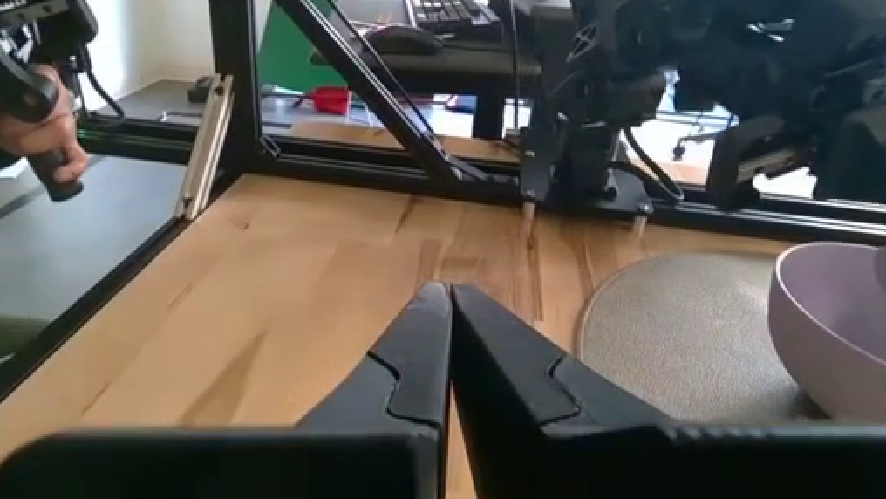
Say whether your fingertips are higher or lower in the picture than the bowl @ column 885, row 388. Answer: higher
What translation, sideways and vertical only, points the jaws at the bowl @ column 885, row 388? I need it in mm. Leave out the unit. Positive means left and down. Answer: (-235, +131)
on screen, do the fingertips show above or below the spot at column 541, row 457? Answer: above
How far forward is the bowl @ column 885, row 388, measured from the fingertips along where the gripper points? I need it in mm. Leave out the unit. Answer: 139
